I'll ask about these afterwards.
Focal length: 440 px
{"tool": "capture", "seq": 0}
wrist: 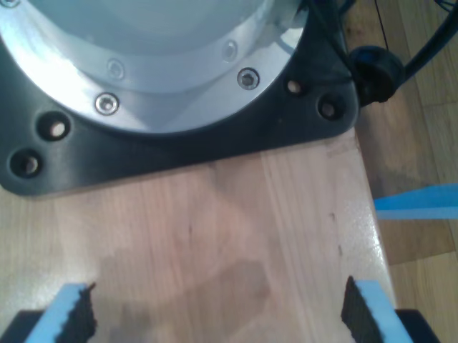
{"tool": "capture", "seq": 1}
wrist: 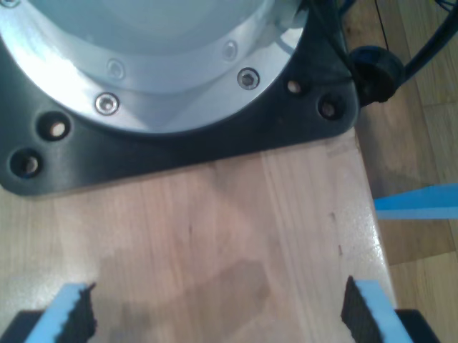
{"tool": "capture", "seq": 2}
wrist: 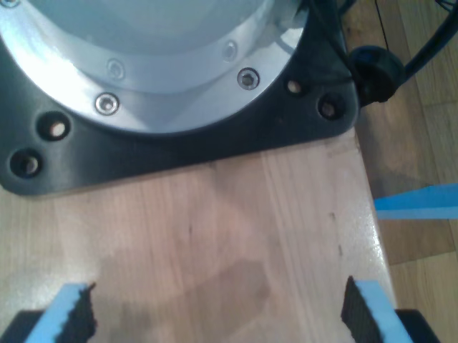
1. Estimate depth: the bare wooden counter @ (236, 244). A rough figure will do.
around 18 cm
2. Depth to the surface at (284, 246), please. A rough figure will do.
around 19 cm
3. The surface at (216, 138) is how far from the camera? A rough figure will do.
around 16 cm
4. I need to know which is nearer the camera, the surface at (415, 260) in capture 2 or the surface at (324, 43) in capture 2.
the surface at (324, 43) in capture 2
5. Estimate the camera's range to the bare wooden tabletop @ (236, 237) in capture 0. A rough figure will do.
around 18 cm
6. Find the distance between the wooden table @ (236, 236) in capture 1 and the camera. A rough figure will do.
around 18 cm
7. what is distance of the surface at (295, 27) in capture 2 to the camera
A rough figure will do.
around 15 cm
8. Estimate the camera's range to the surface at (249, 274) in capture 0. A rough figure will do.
around 18 cm
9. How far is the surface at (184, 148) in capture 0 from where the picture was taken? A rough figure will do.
around 16 cm
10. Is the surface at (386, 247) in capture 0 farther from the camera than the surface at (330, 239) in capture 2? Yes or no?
yes
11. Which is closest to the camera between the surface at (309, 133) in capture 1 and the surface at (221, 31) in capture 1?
the surface at (221, 31) in capture 1
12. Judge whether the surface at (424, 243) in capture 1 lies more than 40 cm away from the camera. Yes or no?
yes
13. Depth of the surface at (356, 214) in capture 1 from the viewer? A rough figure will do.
around 19 cm
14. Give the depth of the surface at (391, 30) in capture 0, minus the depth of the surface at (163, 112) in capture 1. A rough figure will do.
93 cm
